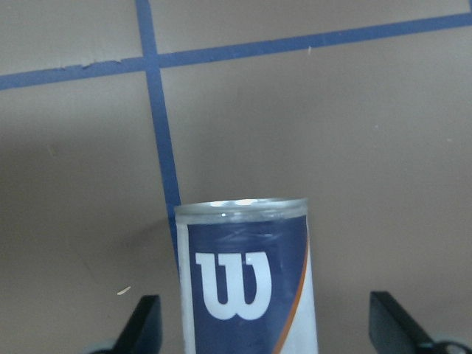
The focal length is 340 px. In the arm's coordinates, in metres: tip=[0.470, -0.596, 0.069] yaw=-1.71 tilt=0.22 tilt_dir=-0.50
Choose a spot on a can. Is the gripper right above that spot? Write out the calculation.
Can: pixel (268, 251)
Where the gripper would land: (251, 280)
Error right in the picture: about 0.011 m
Error up in the picture: about 0.017 m
Picture right, in the arm's axes = (cos(yaw), sin(yaw)) = (cos(-1.71), sin(-1.71)) = (-0.139, -0.990)
Picture up, in the arm's axes = (-sin(yaw), cos(yaw)) = (0.990, -0.139)
Move = error right * picture right + error up * picture up = 0.011 * (-0.139, -0.990) + 0.017 * (0.990, -0.139) = (0.015, -0.013) m
Target = tip + move = (0.470, -0.596) + (0.015, -0.013) = (0.485, -0.609) m
Distance to move = sqrt(0.015^2 + (-0.013)^2) = 0.01985 m
Lined up (within 0.02 m)? 0.01985 < 0.02, so yes
